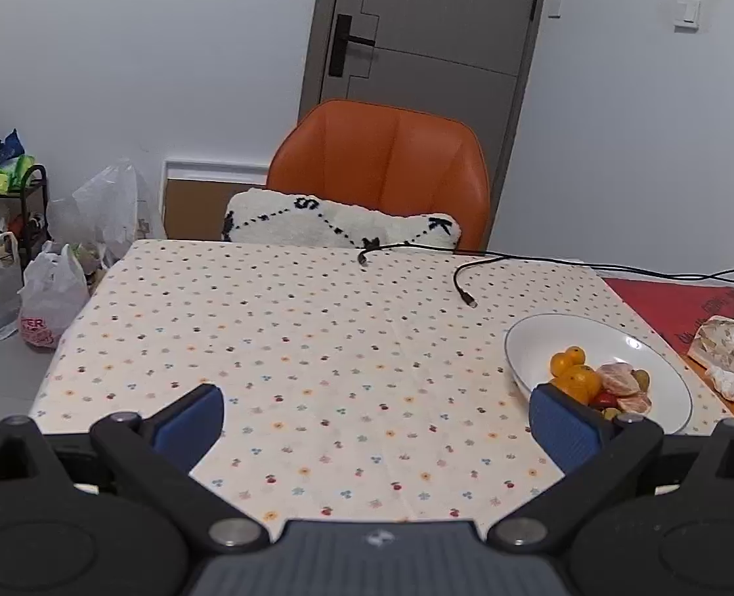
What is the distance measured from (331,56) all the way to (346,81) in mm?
113

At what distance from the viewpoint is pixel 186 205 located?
5.488ft

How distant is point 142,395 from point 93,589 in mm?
354

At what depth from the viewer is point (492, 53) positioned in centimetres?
170.1

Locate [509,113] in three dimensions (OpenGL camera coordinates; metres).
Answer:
(0.582, 0.751, -1.838)

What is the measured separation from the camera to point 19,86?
138.6 cm

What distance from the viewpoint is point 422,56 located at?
1665 millimetres

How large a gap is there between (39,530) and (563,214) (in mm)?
1700

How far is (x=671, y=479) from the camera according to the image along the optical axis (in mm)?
83

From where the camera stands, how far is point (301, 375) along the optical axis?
16.74 inches

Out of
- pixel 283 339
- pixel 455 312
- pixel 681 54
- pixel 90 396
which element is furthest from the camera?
pixel 681 54

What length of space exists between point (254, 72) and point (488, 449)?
5.284ft

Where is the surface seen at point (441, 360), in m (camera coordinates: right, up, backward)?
(0.073, -0.062, -0.479)

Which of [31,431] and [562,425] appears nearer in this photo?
[31,431]

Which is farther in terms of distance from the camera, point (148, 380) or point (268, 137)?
point (268, 137)

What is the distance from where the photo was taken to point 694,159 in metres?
0.999

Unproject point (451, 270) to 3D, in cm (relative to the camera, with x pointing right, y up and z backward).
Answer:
(11.7, 3.9, -67.5)

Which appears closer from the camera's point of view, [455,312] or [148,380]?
[148,380]

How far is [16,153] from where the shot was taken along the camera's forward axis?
143.9 cm

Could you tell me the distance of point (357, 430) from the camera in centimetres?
37.8

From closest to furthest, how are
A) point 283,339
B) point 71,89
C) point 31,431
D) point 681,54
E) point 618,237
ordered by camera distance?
point 31,431, point 283,339, point 681,54, point 618,237, point 71,89

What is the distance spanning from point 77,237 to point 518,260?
4.733 feet

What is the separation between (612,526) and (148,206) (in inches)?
69.73
